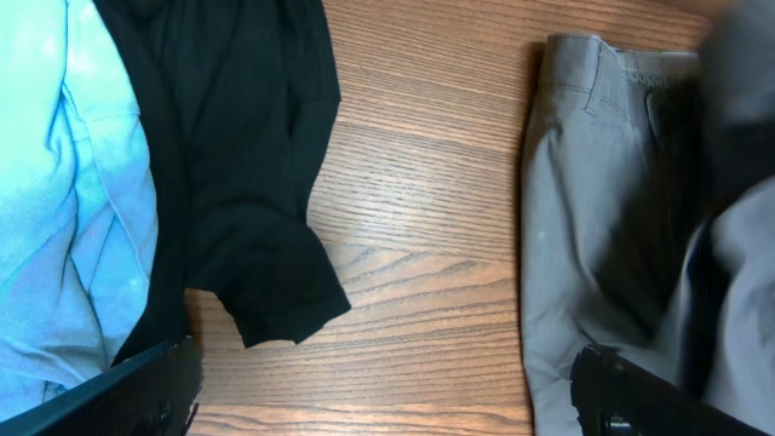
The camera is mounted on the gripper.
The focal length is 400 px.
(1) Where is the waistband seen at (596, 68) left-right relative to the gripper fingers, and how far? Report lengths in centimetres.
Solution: 16.2 centimetres right, approximately.
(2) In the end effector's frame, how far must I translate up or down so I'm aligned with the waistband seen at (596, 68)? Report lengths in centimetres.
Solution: It's 4.4 centimetres up.
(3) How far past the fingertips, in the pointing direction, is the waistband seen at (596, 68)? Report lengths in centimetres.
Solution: 25.5 centimetres from the fingertips.
